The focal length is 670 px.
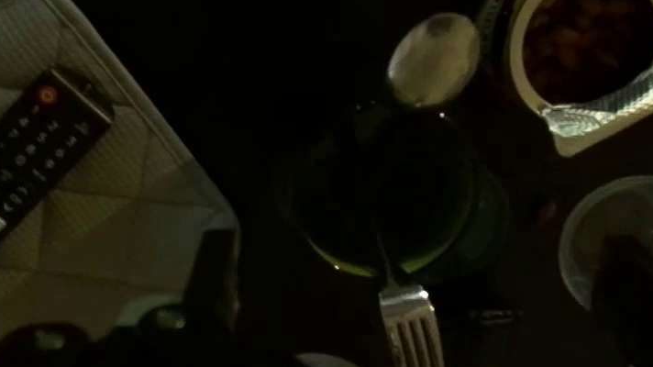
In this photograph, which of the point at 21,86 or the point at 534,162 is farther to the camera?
the point at 534,162

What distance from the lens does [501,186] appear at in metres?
0.415

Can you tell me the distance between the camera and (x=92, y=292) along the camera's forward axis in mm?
397

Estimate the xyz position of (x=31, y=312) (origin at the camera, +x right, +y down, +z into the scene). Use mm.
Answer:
(-179, 78, 398)

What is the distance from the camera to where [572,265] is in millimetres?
415

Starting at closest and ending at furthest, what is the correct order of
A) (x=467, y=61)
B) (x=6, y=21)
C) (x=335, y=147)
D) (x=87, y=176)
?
(x=467, y=61) → (x=335, y=147) → (x=6, y=21) → (x=87, y=176)

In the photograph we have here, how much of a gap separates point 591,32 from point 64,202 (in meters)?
0.298

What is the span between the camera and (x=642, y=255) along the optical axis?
149mm

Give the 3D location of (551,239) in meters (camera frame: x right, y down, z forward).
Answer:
(0.141, 0.035, 0.433)

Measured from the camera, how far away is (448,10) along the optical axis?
38.3cm

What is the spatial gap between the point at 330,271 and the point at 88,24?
0.203m

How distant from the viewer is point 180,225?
39.1cm

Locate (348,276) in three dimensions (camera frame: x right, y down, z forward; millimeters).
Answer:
(13, 59, 425)

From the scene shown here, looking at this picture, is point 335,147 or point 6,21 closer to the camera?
point 335,147

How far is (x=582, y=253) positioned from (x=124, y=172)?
27.6 centimetres

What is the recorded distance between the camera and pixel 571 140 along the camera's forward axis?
33.3 cm

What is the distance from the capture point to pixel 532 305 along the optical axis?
44.6cm

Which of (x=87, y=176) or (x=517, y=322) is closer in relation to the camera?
(x=87, y=176)

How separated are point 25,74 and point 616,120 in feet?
0.993

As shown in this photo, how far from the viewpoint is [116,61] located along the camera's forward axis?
0.360 m

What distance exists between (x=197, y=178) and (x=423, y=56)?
17.2cm

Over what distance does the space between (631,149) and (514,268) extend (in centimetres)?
10.1

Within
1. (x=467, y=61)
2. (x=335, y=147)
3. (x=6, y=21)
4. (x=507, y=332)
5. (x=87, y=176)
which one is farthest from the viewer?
(x=507, y=332)
